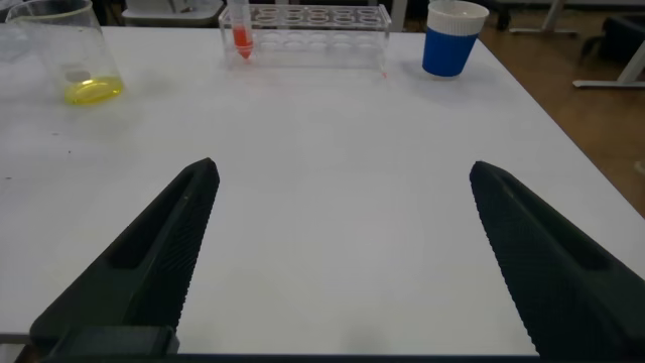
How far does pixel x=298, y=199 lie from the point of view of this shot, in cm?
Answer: 31.2
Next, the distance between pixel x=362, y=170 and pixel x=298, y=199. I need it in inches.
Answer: 3.0
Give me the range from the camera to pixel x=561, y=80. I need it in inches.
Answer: 82.3
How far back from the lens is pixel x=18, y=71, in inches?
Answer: 19.2
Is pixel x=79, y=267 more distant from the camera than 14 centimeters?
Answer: Yes.
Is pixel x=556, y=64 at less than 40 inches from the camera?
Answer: No.
